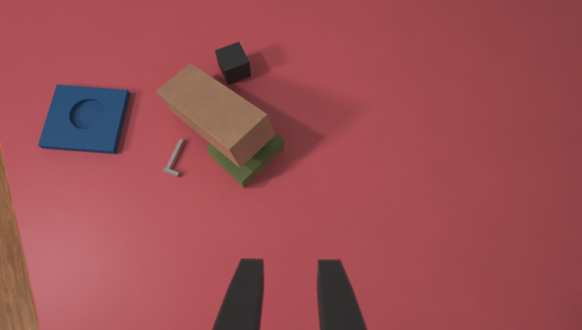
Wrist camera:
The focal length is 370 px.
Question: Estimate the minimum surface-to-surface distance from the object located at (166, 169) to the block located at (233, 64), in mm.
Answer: 80

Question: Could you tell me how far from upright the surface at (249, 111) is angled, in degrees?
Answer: 71

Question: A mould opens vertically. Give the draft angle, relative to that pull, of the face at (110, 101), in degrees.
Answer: 90

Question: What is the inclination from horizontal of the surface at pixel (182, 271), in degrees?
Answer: 0

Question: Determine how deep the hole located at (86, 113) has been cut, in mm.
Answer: 5

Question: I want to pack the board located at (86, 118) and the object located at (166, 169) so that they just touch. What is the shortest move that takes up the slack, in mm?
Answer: 54

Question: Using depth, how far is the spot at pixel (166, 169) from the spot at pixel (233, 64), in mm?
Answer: 129

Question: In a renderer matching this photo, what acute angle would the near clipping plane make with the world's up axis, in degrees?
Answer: 71

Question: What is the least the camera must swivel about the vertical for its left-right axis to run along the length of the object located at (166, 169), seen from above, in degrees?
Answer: 71

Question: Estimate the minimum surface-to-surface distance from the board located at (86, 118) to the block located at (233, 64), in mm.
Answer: 101

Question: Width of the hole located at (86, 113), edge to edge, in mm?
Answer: 35

